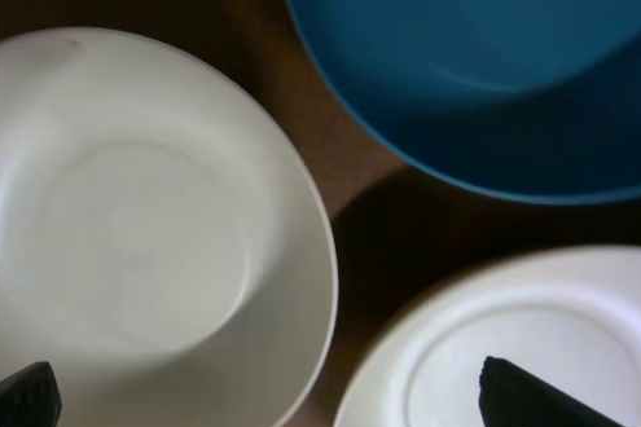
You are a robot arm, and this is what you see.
Measured against the claw, the white bowl near <112, 250> lies left.
Along its own axes, the gripper should go toward the blue bowl near <514, 91> by 11.1 centimetres to the right and 5.1 centimetres up.
Along the gripper's pointing direction, the white bowl near <112, 250> lies ahead of the fingertips by 12.7 centimetres.
The forward distance from the fingertips along the approach axis to the blue bowl near <514, 91> is 12.1 centimetres.
